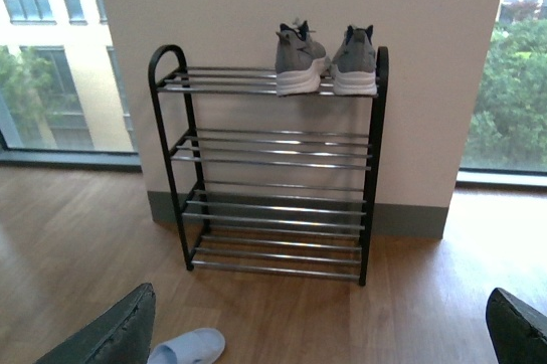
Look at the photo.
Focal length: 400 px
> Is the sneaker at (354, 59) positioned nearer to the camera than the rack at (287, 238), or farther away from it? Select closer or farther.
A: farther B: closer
B: closer
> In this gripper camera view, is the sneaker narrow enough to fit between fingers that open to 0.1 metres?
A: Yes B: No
A: Yes
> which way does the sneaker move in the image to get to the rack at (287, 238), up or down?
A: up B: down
B: down
